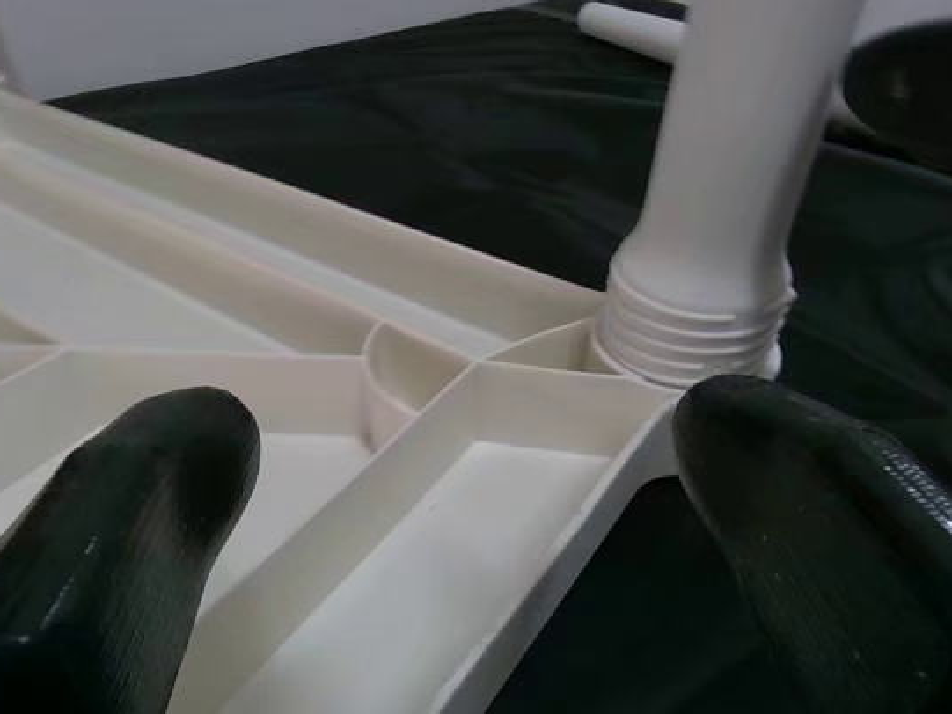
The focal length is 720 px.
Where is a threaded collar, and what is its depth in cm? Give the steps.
Location: (699, 320)
Edges: (597, 316), (776, 345)
Span in the image = sqrt((776 - 597)^2 + (345 - 316)^2) = 181 px
True span ≈ 5.0 cm
Depth = focal length * true span / span in the image = 720 * 5.0 / 181 = 19.9 cm
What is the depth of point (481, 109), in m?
0.475
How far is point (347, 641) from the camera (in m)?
0.166
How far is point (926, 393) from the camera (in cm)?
25.6
